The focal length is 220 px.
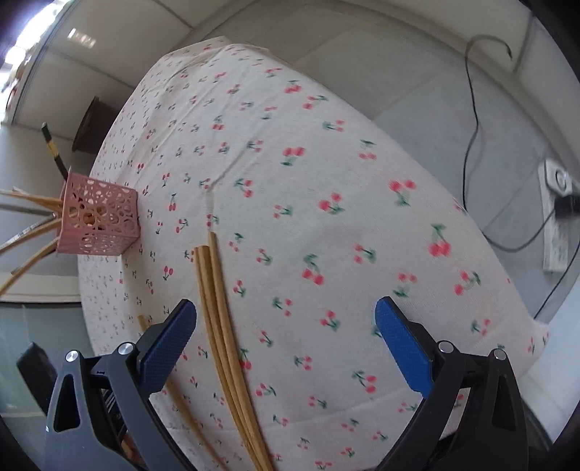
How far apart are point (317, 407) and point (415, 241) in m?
0.12

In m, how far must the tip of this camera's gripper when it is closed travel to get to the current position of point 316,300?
0.02

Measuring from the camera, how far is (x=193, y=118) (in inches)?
7.80

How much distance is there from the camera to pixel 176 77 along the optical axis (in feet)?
0.74

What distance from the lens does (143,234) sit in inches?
8.55

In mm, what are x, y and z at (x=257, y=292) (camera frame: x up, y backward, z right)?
(-36, -147, -19)

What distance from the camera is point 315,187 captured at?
0.444ft

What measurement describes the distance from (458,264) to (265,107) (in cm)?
17.7

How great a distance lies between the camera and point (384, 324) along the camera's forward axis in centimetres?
9.9

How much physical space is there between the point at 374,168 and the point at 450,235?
0.06 metres

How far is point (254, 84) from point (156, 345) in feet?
0.69

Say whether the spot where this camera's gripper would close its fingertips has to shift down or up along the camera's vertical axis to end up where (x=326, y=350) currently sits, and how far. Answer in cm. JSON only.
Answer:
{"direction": "down", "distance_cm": 3.2}

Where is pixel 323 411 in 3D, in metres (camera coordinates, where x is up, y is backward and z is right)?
(-0.118, -0.118, 0.025)

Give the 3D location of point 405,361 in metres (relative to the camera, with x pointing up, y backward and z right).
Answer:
(-0.052, -0.075, 0.050)

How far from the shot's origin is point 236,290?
0.15 meters

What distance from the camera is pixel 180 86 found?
0.22 m

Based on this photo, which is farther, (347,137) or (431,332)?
(347,137)

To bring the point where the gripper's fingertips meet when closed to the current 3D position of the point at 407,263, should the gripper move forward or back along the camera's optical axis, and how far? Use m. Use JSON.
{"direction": "back", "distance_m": 0.020}

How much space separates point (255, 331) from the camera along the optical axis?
14.6 cm

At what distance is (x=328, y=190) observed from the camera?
0.13m

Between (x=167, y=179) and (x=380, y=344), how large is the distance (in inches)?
9.32

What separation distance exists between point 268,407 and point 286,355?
0.05m

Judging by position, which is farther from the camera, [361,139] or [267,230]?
[267,230]

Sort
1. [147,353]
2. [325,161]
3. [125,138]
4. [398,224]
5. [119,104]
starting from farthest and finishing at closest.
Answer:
1. [119,104]
2. [125,138]
3. [325,161]
4. [398,224]
5. [147,353]

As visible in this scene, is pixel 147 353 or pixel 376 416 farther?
pixel 376 416

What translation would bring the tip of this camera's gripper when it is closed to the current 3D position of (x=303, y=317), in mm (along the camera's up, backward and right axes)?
(-12, -3, 10)

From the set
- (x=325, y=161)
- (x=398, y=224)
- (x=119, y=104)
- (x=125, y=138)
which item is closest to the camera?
(x=398, y=224)
